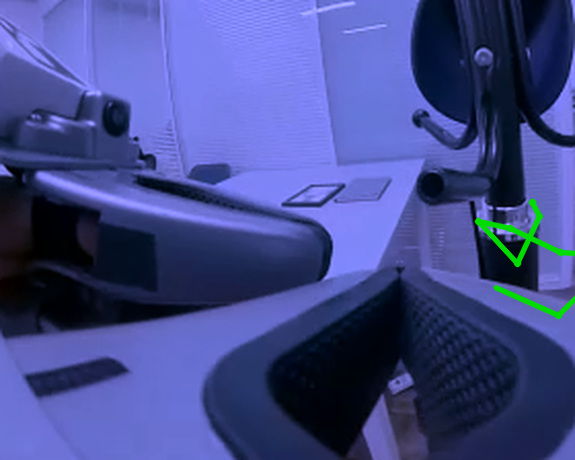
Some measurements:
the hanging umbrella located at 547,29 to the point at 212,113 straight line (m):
1.84
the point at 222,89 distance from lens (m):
1.68
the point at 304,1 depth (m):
1.24
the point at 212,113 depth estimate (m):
1.79
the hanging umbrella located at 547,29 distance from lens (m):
0.14
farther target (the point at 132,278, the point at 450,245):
point at 450,245
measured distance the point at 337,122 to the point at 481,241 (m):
1.31
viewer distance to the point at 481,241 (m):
0.21
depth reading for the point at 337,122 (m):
1.41
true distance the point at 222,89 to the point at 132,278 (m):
1.79
